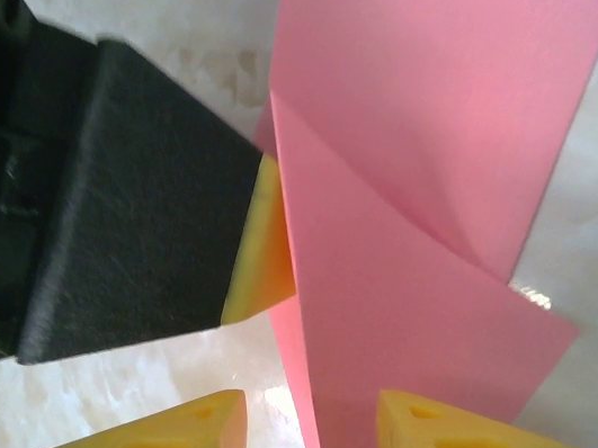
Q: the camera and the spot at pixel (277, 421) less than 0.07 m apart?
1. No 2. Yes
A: 1
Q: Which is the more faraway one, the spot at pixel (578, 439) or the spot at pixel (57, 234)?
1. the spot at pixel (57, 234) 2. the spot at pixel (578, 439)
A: 2
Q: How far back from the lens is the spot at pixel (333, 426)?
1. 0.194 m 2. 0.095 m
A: 2
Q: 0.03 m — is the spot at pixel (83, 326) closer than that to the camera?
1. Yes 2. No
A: 2
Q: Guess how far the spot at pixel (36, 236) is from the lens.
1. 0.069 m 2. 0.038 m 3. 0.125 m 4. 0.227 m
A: 1
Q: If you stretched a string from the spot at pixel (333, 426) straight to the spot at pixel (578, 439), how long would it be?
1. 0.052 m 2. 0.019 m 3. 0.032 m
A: 1
